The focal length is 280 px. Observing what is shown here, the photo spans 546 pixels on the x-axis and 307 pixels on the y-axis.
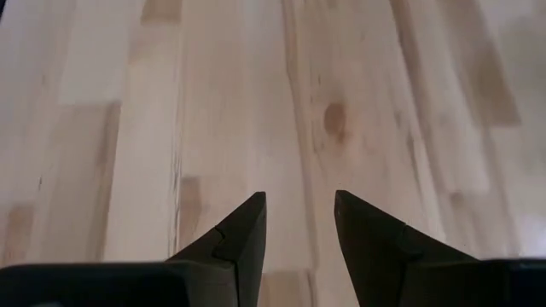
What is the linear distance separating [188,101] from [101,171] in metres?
0.07

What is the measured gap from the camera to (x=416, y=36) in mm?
238

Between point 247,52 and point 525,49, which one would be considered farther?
point 525,49

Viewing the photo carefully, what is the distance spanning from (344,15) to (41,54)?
240 mm

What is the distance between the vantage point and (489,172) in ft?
0.67

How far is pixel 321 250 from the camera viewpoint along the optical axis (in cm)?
17.6

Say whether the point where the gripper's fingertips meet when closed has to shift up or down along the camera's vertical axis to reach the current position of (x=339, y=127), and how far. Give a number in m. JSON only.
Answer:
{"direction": "up", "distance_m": 0.038}

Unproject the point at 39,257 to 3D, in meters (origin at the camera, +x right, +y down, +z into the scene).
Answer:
(-0.141, 0.061, 0.161)

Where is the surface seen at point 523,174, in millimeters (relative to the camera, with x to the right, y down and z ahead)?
(184, 15, 206)

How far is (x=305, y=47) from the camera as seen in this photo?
224mm

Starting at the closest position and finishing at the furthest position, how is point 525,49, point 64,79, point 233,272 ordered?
point 233,272 → point 64,79 → point 525,49

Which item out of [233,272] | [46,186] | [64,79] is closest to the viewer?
[233,272]

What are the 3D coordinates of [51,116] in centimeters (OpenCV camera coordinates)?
(-15.7, -2.6, 18.9)

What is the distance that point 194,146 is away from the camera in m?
0.19

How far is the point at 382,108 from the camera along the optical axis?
0.697 feet

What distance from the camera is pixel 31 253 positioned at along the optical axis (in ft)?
0.53

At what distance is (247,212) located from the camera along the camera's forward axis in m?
0.08

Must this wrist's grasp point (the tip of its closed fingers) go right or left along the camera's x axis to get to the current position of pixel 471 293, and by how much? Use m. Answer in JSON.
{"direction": "right", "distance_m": 0.019}

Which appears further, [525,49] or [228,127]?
[525,49]

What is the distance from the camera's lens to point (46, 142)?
0.18 meters

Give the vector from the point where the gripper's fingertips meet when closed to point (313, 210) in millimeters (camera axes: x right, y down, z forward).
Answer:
(12, 19, 75)

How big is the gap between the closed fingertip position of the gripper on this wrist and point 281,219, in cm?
7.6

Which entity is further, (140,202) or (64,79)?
(64,79)

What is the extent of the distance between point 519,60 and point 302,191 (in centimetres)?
22.8

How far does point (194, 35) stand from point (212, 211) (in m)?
0.14

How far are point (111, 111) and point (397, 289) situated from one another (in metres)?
0.20
